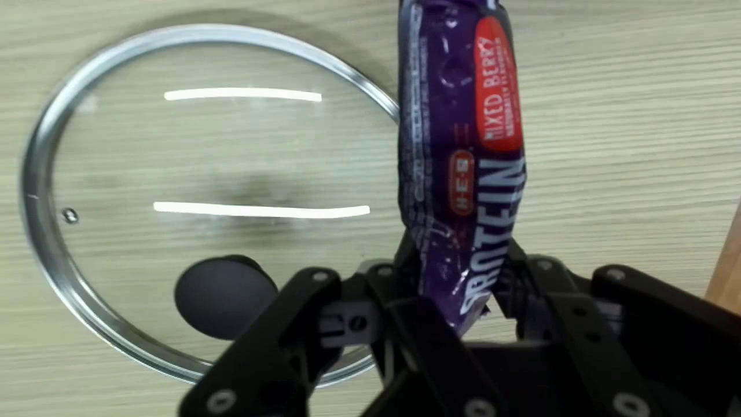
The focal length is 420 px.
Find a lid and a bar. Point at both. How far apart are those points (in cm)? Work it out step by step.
Lid: pixel (219, 150), depth: about 27.1 cm
Bar: pixel (457, 133), depth: about 11.8 cm
Difference in the image plane: about 12.2 cm
Depth difference = 27.1 - 11.8 = 15.3 cm
Distance = sqrt(difference in the image plane^2 + depth difference^2) = sqrt(12.2^2 + 15.3^2) = 19.6 cm
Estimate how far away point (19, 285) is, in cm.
31.7
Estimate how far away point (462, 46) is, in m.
0.118
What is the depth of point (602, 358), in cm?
8.4
